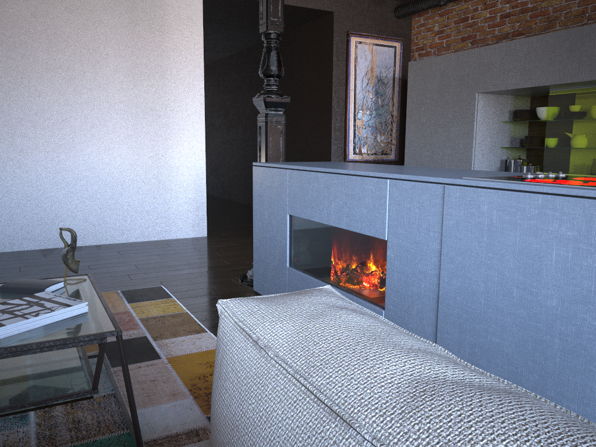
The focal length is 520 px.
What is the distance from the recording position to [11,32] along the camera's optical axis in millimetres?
4330

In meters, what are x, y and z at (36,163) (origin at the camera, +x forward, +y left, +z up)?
(4.56, 2.30, 0.56)

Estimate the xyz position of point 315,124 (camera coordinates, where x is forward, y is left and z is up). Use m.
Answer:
(6.24, -0.21, 1.24)

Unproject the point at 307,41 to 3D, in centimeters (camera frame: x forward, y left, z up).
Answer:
(629, -11, 226)

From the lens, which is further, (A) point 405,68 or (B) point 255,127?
(B) point 255,127

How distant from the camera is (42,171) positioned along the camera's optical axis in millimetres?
4587

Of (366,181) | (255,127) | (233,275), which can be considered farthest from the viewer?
(255,127)

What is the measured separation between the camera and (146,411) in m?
1.83

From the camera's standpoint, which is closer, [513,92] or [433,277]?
[433,277]

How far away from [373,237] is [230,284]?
1601mm

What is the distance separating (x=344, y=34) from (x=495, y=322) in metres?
4.88

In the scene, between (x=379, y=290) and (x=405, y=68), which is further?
(x=405, y=68)

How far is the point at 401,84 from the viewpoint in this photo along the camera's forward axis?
6.30 metres

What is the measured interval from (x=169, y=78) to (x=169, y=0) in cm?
72

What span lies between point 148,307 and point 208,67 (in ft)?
24.3

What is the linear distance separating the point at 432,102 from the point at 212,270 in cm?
273

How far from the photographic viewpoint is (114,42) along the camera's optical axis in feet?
15.5

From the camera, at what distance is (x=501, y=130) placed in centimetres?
475

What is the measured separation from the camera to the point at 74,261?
2.01 m

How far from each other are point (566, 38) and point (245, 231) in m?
3.49

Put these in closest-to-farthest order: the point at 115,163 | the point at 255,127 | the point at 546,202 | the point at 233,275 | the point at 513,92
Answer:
1. the point at 546,202
2. the point at 233,275
3. the point at 513,92
4. the point at 115,163
5. the point at 255,127

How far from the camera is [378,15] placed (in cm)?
601

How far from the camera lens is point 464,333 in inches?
68.8
